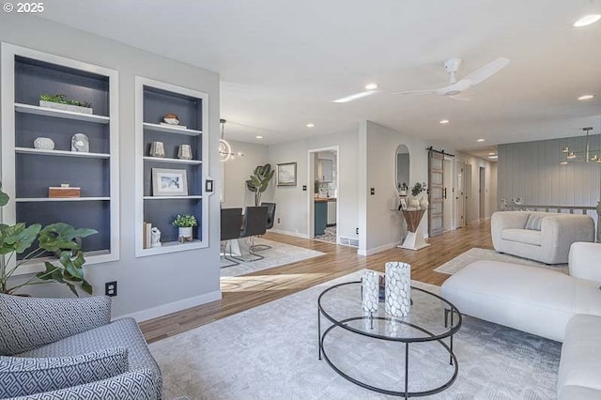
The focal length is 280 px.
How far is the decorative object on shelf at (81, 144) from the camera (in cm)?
230.1
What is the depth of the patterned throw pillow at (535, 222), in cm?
484.6
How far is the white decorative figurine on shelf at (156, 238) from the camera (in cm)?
269.7
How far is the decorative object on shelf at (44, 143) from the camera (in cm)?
214.6
